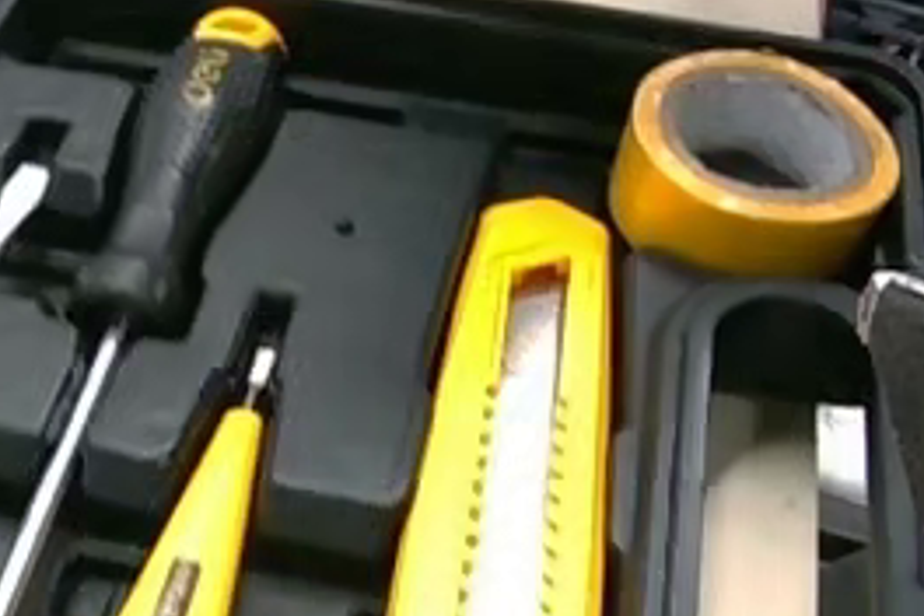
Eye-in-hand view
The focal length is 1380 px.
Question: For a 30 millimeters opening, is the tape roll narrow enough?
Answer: No.

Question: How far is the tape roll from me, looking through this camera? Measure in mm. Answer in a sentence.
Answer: Its depth is about 250 millimeters.

